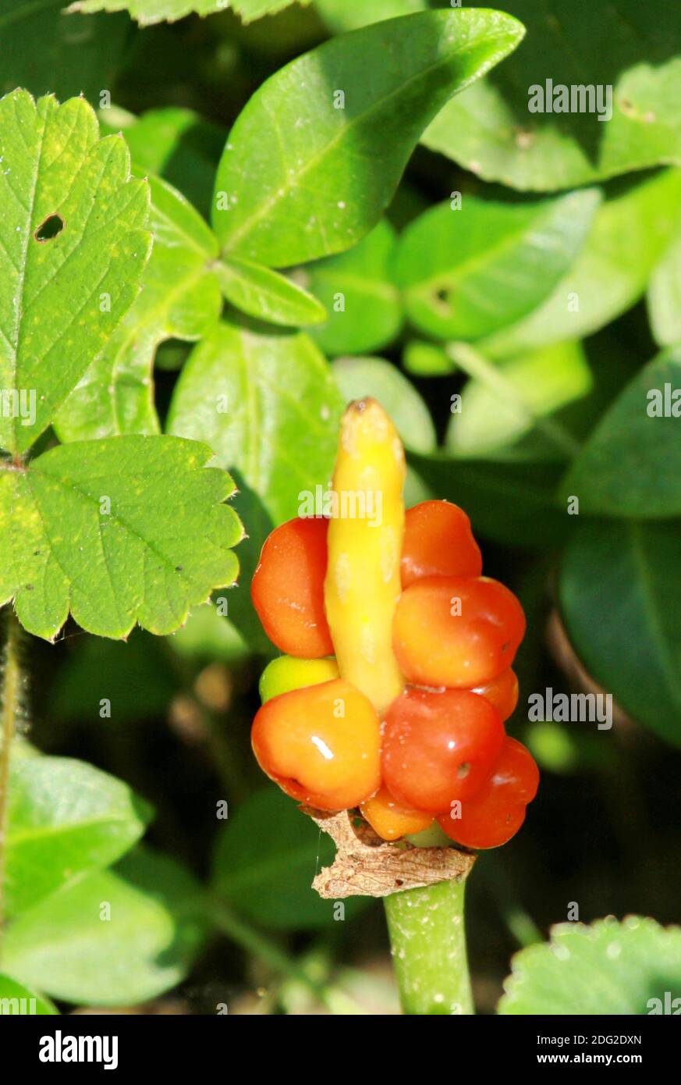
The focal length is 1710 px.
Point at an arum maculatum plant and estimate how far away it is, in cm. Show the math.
Position in the image: (395, 699)
Endpoints: (352, 403), (438, 1012)
Span in pixels = sqrt((438 - 352)^2 + (1012 - 403)^2) = 615 px
Real span: about 4.0 cm
Depth = focal length * real span / span in pixels = 1710 * 4.0 / 615 = 11.1 cm
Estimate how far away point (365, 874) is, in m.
0.12
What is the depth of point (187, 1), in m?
0.14
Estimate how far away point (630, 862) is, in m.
0.19
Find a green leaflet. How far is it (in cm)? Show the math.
Position in the image: (342, 131)
Endpoints: (221, 244), (499, 12)
Span in pixels = sqrt((499 - 221)^2 + (244 - 12)^2) = 362 px
Real span: about 2.9 cm
Depth = focal length * real span / span in pixels = 1710 * 2.9 / 362 = 13.7 cm
